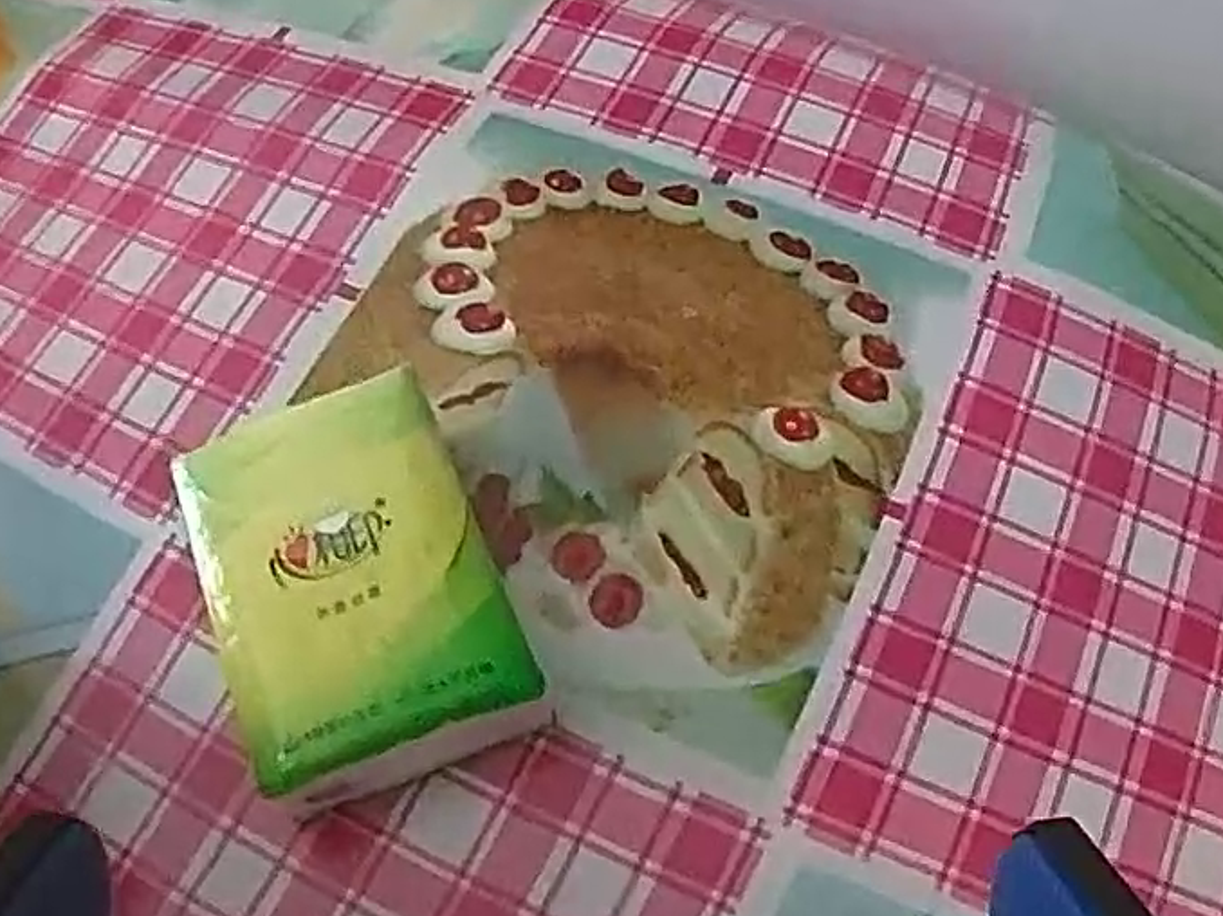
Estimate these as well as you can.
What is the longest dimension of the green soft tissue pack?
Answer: 6.4 cm
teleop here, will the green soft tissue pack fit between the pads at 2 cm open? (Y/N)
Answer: N
